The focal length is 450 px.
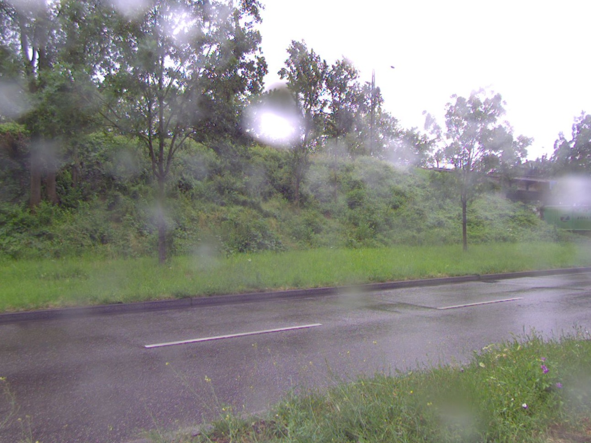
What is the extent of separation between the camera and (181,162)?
23206 millimetres

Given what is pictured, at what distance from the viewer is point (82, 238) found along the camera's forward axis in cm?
1486

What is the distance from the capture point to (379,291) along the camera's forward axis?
13189 millimetres

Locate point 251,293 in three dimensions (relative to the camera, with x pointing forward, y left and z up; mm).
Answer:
(10472, 1049, -1618)

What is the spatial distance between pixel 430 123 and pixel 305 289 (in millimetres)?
13716

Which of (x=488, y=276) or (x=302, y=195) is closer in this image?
(x=488, y=276)

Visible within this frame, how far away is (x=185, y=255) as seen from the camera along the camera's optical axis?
15.2 metres

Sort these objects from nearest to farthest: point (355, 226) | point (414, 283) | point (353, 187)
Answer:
point (414, 283) < point (355, 226) < point (353, 187)

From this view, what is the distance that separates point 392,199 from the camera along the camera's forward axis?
29.3 m

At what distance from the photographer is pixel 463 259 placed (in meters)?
17.1

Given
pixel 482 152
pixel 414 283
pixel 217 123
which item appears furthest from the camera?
pixel 482 152

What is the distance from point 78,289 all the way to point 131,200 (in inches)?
385

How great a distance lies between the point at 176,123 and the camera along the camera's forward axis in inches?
503

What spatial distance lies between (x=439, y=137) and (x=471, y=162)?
6.21ft

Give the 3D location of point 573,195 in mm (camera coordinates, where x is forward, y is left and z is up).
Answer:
(30566, -17852, 1635)

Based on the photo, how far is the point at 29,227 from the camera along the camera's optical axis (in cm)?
1491

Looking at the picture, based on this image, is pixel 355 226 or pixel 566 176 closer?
pixel 355 226

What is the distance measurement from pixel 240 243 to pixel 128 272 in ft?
19.6

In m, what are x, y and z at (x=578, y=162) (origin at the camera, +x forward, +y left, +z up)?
(30.62, -18.22, 3.68)

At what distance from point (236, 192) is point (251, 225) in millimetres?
4143

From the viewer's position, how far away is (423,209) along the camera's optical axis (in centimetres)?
2820

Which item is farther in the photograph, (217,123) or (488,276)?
(488,276)

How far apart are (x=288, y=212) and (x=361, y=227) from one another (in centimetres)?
364
